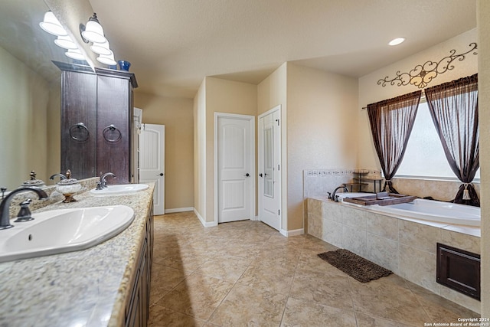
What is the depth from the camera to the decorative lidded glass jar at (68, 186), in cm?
126.5
